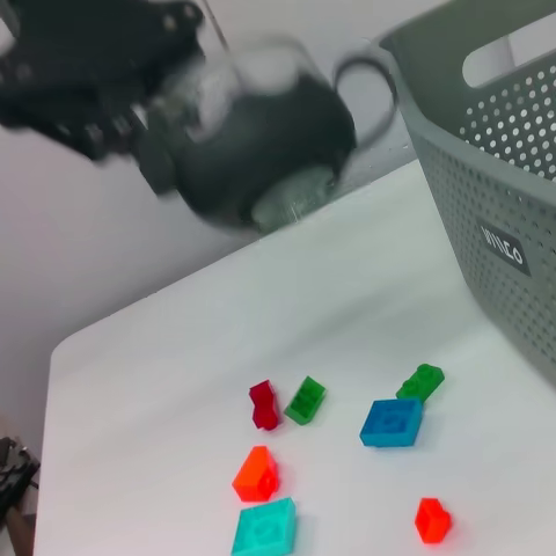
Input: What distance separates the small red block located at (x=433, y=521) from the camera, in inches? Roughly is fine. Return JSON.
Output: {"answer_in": 14}
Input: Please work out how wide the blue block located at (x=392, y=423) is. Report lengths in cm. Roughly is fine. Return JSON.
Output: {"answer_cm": 3}
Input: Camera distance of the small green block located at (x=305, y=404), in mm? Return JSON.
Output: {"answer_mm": 477}
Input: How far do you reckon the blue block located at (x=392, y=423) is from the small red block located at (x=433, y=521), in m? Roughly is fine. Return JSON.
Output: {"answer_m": 0.08}
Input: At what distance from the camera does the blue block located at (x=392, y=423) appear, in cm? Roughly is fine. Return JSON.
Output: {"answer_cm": 42}
